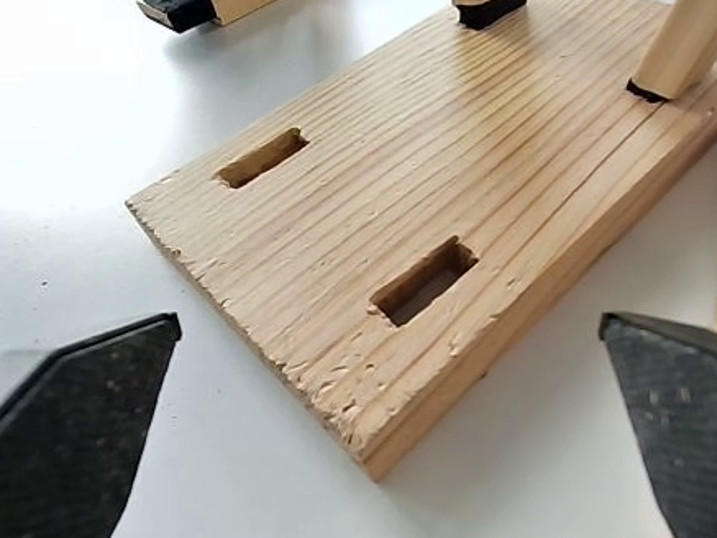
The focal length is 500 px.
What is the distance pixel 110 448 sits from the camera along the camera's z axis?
78 millimetres

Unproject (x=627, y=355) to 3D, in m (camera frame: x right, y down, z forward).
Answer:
(0.046, 0.015, 0.081)

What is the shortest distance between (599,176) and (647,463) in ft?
0.363

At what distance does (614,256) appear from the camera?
0.168 metres

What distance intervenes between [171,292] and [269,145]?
6.8 centimetres

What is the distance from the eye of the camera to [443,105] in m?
0.196

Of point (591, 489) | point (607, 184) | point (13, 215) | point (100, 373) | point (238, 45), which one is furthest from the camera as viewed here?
point (238, 45)

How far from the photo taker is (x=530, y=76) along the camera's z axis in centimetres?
19.8

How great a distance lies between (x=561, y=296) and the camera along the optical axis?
6.29 inches

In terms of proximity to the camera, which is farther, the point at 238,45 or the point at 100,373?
the point at 238,45

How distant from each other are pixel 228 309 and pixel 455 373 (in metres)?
0.071

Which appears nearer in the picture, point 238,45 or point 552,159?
point 552,159

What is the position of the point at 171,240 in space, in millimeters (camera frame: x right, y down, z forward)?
(-63, -9, 177)

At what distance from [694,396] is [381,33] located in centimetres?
26.6

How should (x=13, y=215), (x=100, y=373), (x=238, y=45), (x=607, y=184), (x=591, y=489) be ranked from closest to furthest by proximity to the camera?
(x=100, y=373)
(x=591, y=489)
(x=607, y=184)
(x=13, y=215)
(x=238, y=45)

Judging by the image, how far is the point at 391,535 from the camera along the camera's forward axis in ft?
0.421

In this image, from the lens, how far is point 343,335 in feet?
0.465

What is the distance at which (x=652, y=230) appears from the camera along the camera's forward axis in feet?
0.565

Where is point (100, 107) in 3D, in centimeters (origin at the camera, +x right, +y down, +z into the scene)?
(-13.2, -8.3, 28.0)

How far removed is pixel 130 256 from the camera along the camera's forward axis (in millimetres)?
209

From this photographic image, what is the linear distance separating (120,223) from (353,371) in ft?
0.455

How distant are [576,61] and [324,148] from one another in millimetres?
108

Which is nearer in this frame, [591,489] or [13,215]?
[591,489]
